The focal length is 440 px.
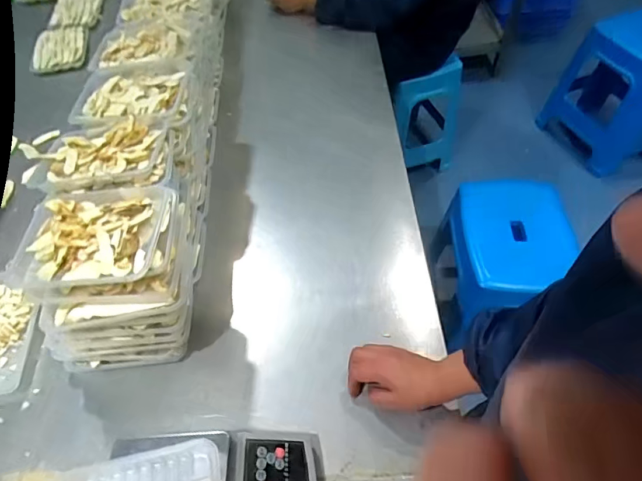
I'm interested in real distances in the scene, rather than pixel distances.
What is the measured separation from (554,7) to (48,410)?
2.487 metres

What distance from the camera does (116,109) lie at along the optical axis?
2.280 ft

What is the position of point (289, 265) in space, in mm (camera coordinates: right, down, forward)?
(-54, 43, 745)

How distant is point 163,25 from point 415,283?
0.655m

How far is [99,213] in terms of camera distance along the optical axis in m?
0.546

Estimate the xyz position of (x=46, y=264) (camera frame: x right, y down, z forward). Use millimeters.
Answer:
(-320, 28, 511)

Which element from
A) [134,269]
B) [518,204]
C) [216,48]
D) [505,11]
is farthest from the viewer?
[505,11]

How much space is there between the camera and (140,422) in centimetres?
61.6

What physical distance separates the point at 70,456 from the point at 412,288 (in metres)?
0.547

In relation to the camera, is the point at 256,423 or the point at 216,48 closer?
the point at 256,423

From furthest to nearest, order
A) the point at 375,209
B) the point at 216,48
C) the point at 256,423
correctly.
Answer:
1. the point at 216,48
2. the point at 375,209
3. the point at 256,423

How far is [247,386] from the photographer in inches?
25.33

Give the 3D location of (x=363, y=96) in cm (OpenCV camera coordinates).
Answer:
(9.5, -32.0, 97.5)

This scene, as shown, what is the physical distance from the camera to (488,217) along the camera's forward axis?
1.197m

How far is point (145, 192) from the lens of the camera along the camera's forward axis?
0.551m

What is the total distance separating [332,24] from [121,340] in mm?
976

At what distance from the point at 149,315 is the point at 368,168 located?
522 millimetres

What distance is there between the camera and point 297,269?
2.438ft

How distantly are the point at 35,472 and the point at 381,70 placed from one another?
99.7 centimetres

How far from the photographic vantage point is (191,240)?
74.4 centimetres

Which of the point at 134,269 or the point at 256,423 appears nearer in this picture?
the point at 134,269

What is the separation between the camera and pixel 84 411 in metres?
0.626
